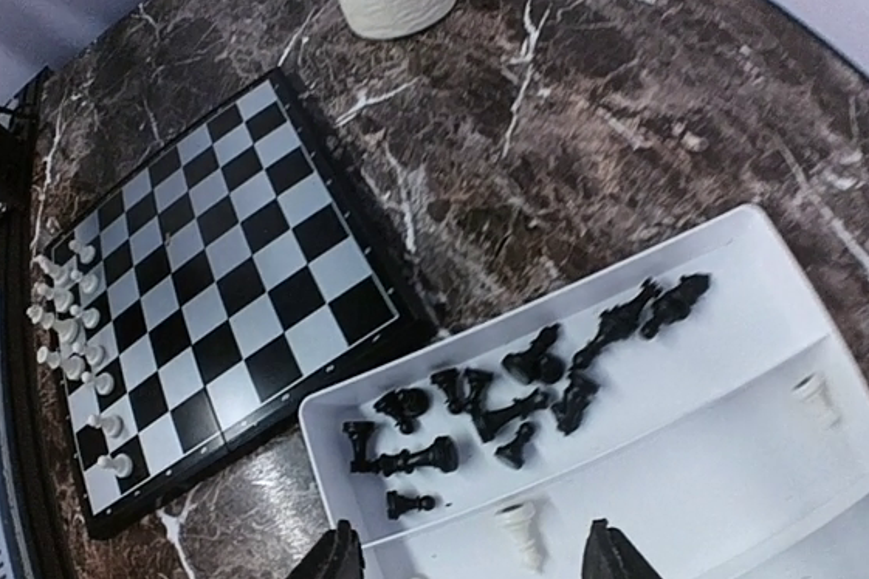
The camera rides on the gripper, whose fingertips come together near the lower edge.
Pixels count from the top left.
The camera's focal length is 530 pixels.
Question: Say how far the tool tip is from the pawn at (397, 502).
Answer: The pawn at (397, 502) is 170 mm away.

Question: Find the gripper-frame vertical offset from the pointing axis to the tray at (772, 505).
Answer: It's 110 mm down in the gripper's frame.

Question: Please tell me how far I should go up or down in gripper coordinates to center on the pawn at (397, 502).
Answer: Move the gripper 118 mm down.

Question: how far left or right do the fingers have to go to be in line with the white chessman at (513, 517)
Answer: 20 mm to the right.

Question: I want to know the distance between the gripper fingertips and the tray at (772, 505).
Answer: 210 mm away.

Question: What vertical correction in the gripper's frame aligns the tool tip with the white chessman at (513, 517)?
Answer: It's 115 mm down.

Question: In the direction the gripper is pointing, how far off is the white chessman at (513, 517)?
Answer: 105 mm more.

